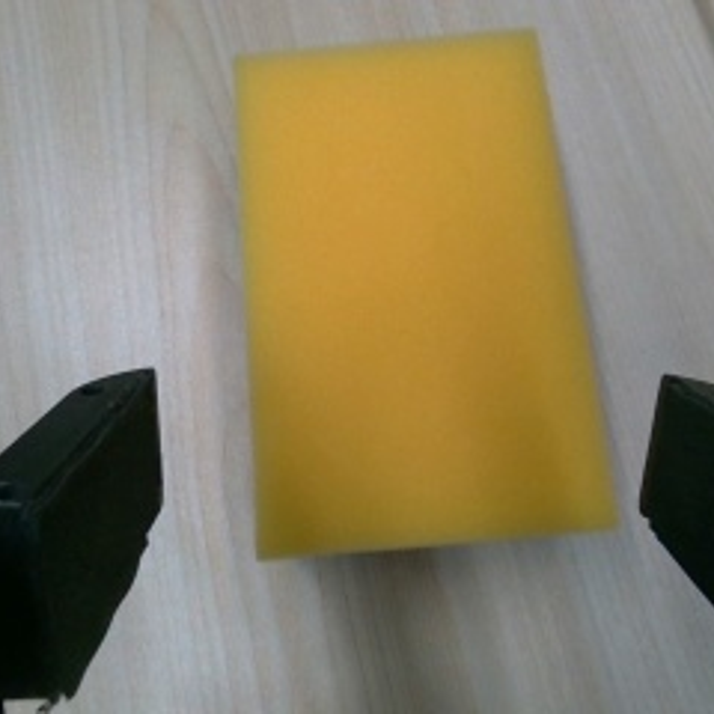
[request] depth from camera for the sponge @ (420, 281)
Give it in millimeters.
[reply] I'd say 133 mm.
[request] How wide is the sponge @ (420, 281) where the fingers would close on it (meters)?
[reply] About 0.068 m, judging by the image.
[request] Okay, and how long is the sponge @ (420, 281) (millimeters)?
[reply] Maybe 109 mm.
